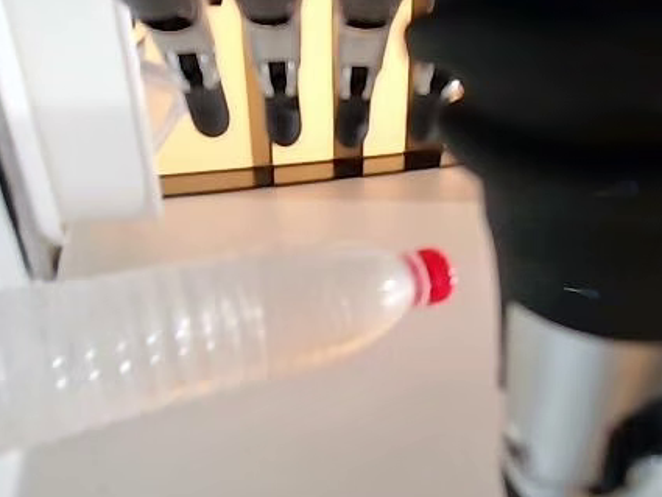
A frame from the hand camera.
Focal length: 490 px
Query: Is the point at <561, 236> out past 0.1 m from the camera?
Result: no
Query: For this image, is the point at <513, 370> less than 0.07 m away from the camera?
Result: no
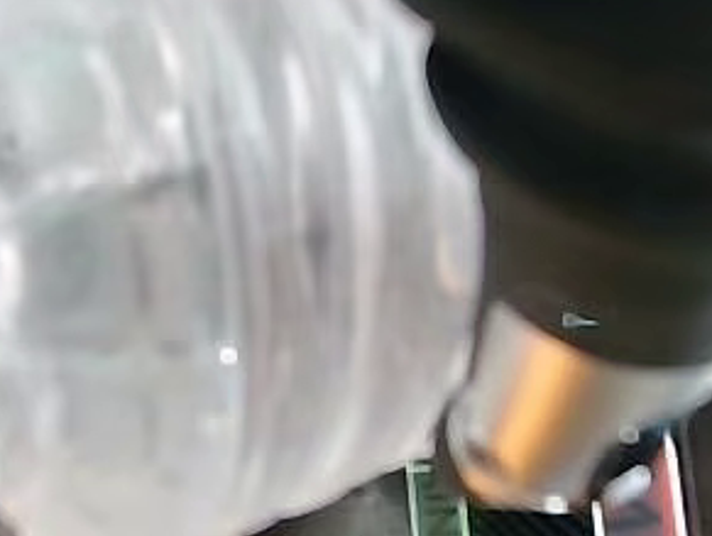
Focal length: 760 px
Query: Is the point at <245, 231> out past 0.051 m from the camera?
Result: yes
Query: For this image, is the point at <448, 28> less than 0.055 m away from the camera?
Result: no
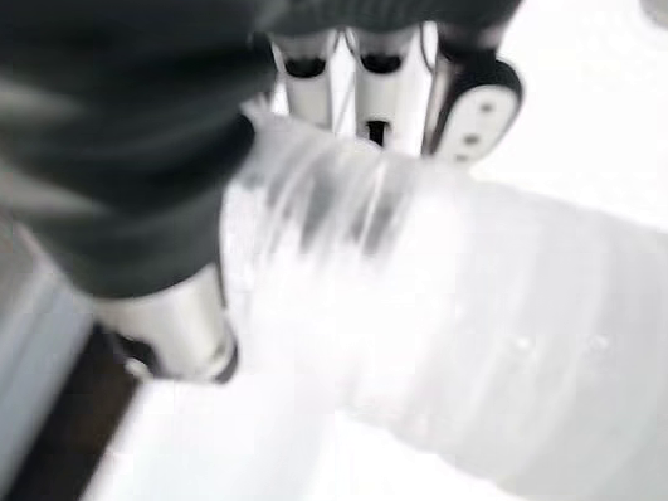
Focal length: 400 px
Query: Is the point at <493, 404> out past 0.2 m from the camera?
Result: no
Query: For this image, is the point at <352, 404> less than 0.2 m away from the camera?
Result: yes
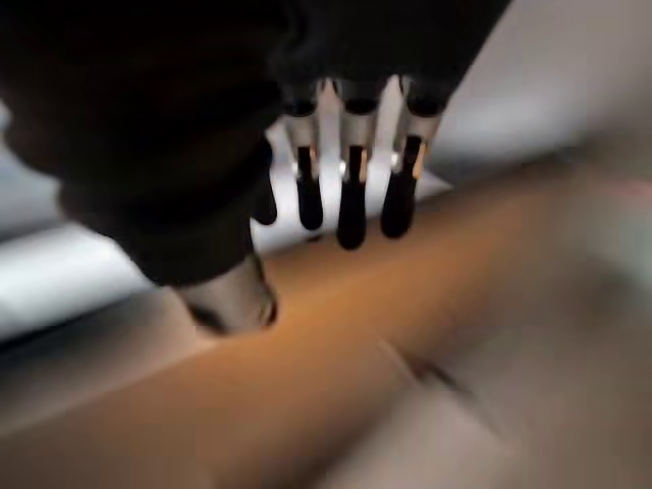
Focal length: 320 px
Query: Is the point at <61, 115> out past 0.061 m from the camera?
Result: yes
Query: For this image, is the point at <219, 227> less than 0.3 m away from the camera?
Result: yes
